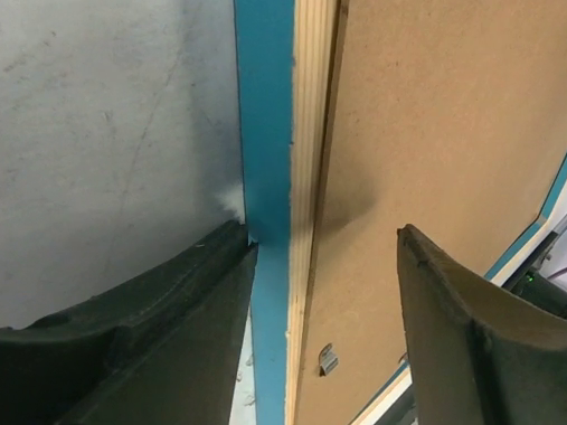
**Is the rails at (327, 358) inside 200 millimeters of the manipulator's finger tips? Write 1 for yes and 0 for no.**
1

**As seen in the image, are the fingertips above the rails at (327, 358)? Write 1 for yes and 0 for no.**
1

